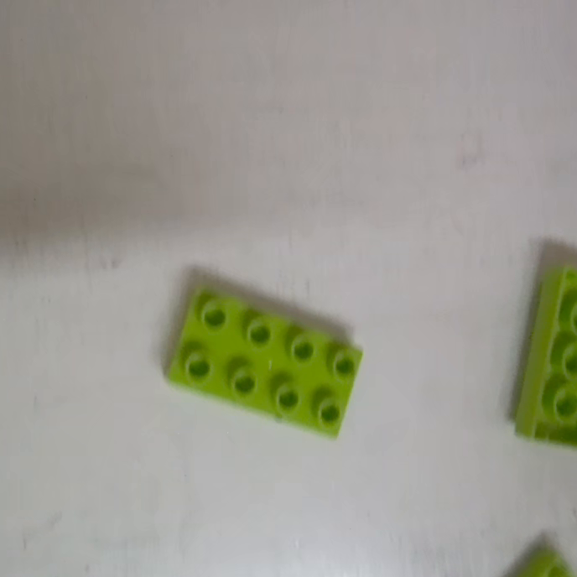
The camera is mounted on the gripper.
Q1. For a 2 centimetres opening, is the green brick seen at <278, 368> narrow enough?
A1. no

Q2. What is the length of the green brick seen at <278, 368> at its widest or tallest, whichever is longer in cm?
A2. 6.1 centimetres or so.

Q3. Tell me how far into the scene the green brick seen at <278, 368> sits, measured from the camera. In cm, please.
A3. Looks like 18.8 centimetres.

